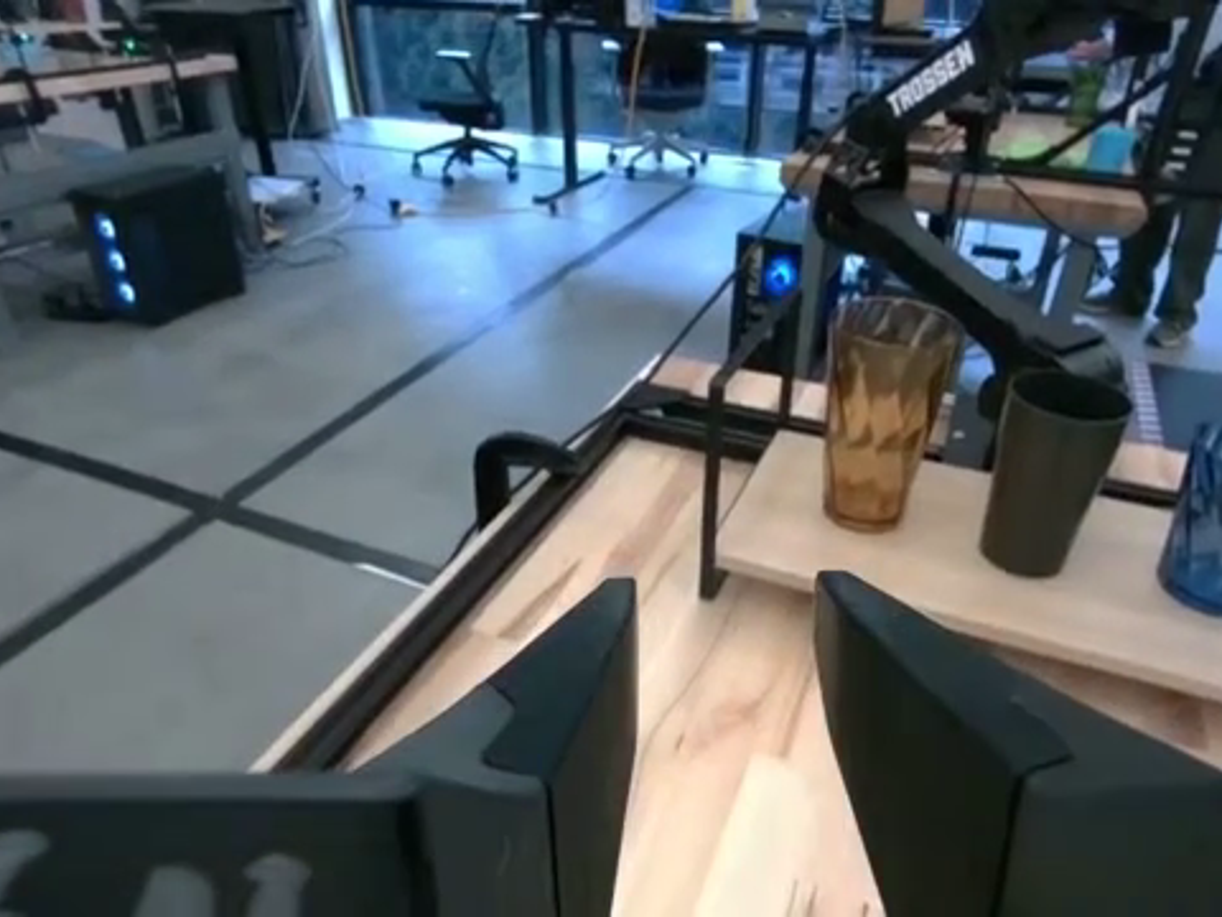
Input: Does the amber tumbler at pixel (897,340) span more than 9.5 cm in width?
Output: No
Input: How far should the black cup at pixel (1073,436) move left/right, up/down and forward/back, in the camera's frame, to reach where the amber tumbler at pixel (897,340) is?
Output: Left by 8.9 cm, up by 7.2 cm, forward by 7.4 cm
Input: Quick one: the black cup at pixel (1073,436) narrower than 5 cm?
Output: No
